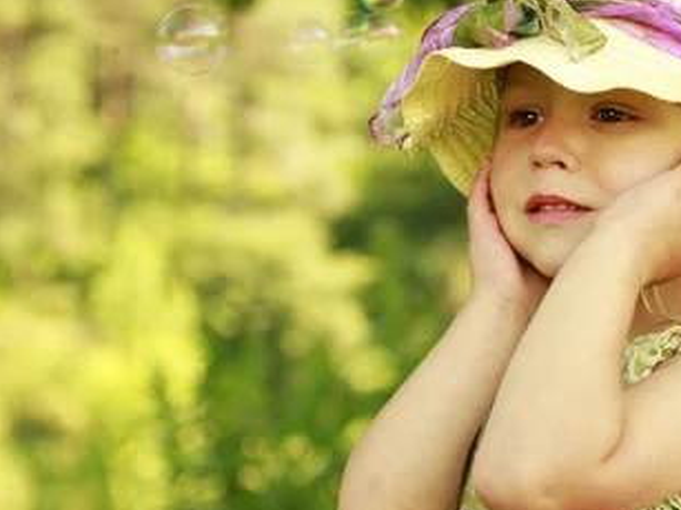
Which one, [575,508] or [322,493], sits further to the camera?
[322,493]

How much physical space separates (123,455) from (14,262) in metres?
11.2

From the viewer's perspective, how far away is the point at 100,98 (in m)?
24.9

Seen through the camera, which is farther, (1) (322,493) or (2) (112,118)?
(2) (112,118)

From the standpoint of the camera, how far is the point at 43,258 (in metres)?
21.3

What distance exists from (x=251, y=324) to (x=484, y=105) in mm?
18774

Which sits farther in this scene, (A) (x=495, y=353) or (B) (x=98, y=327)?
(B) (x=98, y=327)

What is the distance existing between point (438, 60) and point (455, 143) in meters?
0.25

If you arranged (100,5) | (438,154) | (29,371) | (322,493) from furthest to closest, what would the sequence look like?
(100,5) > (29,371) > (322,493) > (438,154)

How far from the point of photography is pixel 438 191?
77.3ft

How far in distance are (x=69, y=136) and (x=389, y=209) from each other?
4.81 metres

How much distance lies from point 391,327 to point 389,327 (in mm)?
11

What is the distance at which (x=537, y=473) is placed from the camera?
1.64m

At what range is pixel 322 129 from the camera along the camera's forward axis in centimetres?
2344

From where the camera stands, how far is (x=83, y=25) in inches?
886

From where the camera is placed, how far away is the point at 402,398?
1871 mm

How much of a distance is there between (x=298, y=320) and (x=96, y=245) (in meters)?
3.04

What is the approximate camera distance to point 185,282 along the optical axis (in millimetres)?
21084

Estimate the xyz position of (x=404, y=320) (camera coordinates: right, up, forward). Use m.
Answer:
(0.31, -0.32, 7.75)

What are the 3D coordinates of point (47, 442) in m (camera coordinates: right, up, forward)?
(-3.51, -2.24, 18.84)

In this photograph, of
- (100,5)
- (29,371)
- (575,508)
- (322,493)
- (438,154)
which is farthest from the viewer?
(100,5)

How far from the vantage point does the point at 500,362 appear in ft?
6.15

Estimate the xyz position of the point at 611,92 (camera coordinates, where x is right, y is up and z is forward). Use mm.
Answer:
(310, 187, 1817)
